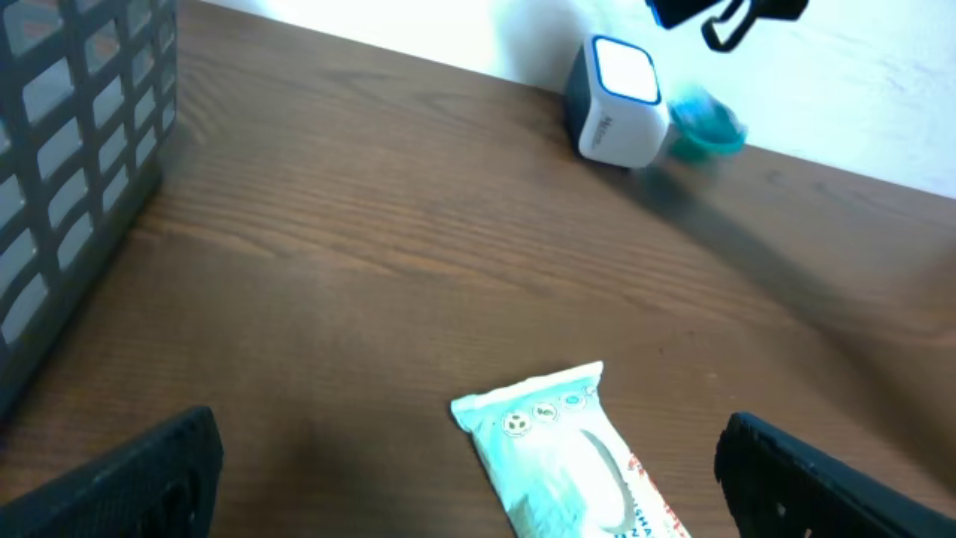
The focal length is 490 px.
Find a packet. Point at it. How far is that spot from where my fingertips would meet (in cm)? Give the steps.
Where the fingertips would meet: at (477, 442), depth ≈ 9.5 cm
Packet: at (575, 487), depth ≈ 20.5 cm
Ahead = object depth - fingertip depth = 20.5 - 9.5 = 11.0 cm
Right of the fingertips ≈ 4.1 cm
Down from the fingertips ≈ 5.9 cm
Total distance = sqrt(ahead^2 + right^2 + down^2) = sqrt(11.0^2 + 4.1^2 + 5.9^2) = 13.1 cm
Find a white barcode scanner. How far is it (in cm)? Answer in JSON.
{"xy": [616, 109], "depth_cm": 45.6}
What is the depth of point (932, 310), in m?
0.490
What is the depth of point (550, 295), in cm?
33.5
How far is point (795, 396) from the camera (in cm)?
33.8
